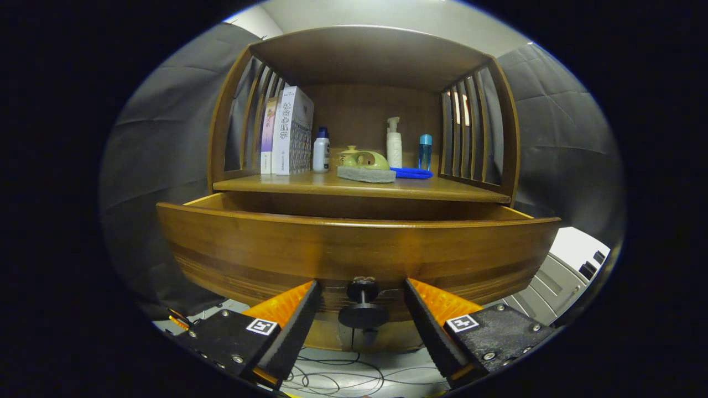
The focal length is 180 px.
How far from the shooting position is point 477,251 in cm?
13.8

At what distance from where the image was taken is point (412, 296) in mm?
115

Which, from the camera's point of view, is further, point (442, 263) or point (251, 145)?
point (251, 145)

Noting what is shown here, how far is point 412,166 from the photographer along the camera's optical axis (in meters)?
0.57

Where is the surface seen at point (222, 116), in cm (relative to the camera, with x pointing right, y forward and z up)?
(-24.3, 21.3, 18.3)

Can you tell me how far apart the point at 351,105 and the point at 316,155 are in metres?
0.26

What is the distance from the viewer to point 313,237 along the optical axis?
13.4 centimetres

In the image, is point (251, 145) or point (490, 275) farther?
point (251, 145)

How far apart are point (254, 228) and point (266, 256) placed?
3.2 centimetres

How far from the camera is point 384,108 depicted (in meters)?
0.51

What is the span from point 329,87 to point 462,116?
1.444 ft

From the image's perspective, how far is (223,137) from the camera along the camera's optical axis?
23.8 cm

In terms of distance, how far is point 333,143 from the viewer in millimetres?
546

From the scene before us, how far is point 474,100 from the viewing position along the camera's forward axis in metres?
0.31

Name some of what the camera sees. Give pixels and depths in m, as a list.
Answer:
- blue cloth (412, 172): 0.419 m
- grey sponge (365, 175): 0.303 m
- drawer (354, 249): 0.136 m

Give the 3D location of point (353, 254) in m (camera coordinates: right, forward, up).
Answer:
(-0.004, 0.138, -0.044)

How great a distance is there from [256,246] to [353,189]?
158mm

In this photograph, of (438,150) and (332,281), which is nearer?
(332,281)
